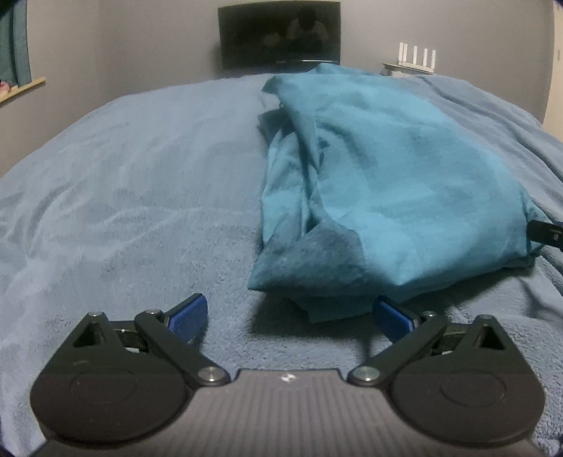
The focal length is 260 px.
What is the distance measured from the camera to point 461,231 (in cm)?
12.7

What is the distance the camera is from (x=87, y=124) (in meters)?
0.544

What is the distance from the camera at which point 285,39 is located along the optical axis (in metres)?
1.245

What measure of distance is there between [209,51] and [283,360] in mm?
1950

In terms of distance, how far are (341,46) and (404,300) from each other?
176.2 centimetres

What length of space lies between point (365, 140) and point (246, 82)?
0.663 meters

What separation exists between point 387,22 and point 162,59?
5.243ft

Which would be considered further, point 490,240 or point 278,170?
point 278,170

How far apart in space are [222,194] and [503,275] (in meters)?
0.260

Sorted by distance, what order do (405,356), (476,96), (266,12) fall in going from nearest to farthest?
(405,356)
(476,96)
(266,12)

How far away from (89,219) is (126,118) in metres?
0.424

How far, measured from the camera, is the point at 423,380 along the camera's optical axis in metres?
0.053

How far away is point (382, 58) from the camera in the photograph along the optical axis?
1.342 meters

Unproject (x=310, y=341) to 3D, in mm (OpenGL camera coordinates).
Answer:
(13, -58, -136)

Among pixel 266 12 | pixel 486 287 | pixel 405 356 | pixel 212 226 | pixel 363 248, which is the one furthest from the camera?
pixel 266 12

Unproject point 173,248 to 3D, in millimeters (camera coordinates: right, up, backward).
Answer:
(-88, -9, -190)

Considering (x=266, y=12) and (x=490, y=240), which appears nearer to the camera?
(x=490, y=240)

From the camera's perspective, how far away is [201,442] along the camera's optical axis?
39mm

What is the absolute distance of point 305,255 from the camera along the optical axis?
0.384 ft

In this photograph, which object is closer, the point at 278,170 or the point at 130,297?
the point at 130,297

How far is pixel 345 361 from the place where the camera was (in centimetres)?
12.7

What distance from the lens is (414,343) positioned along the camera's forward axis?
0.073 m

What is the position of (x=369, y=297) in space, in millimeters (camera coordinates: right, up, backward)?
(44, -33, -135)
